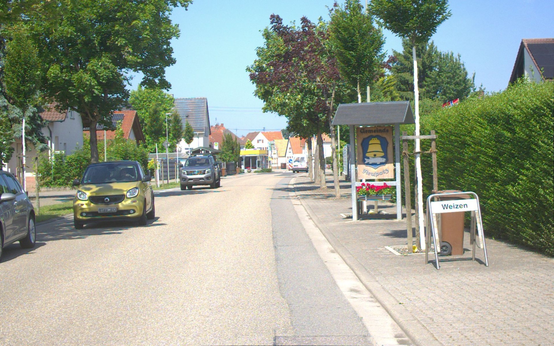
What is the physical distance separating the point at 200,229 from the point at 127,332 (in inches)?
493

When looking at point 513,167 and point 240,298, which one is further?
point 513,167

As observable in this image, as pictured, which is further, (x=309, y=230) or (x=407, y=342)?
(x=309, y=230)

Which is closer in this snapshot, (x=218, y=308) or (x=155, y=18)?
(x=218, y=308)

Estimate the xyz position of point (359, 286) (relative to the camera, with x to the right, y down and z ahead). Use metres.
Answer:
(1.02, 1.41, 11.93)

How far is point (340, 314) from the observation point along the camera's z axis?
9697mm

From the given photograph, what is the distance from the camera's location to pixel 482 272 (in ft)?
40.8

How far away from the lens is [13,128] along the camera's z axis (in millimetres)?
42301

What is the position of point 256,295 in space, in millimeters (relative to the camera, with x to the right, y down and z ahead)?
(-209, 1404, 11045)

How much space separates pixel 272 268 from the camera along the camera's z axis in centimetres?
1371

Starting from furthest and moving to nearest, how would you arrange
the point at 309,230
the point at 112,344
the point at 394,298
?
the point at 309,230, the point at 394,298, the point at 112,344

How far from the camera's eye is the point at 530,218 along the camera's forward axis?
14.9m

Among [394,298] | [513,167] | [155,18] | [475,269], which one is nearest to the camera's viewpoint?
[394,298]

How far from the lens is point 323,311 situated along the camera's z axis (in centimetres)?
992

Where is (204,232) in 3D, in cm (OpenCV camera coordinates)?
(-145, 128, 2029)

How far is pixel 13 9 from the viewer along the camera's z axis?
17333mm

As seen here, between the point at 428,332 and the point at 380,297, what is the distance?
2410 millimetres

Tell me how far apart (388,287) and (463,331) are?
3.08 m

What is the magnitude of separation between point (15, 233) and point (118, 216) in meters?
6.76

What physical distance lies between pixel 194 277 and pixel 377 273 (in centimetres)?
238

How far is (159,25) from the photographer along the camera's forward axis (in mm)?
42865

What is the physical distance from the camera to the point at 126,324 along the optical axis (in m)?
9.10

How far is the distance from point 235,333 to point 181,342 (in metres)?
0.56
